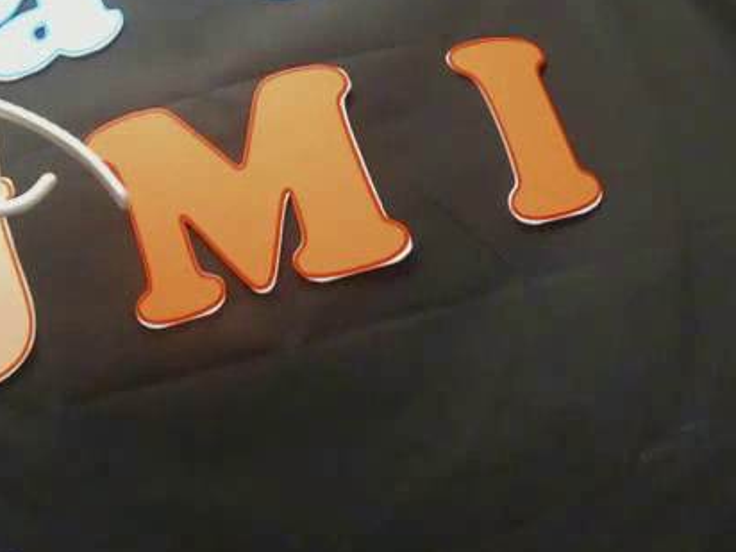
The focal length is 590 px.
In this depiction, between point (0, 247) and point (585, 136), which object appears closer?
point (0, 247)

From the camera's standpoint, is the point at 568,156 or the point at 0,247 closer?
the point at 0,247

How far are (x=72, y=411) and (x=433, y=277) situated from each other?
0.536 meters

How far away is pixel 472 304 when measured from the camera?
0.779 metres

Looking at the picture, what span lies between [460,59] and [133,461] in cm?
81.4

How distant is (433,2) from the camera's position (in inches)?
31.91

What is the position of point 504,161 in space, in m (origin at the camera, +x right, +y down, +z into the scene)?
(0.207, -0.185, 0.798)

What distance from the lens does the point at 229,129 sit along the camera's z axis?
0.744 meters

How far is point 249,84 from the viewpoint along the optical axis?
0.752 m

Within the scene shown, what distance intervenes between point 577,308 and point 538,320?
0.072 m

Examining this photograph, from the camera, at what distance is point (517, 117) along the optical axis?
0.808 metres

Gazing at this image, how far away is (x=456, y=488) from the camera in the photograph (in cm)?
77.5

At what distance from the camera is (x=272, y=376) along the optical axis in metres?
0.733

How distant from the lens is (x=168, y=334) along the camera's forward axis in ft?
2.338

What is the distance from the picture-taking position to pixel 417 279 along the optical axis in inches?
30.26

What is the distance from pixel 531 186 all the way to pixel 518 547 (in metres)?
0.600

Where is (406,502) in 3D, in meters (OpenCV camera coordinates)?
(0.074, 0.354, 0.763)

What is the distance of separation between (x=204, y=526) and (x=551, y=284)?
62.7cm

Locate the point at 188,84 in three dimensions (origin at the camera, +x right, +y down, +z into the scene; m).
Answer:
(-0.226, -0.312, 0.742)

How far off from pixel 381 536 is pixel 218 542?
23.9cm
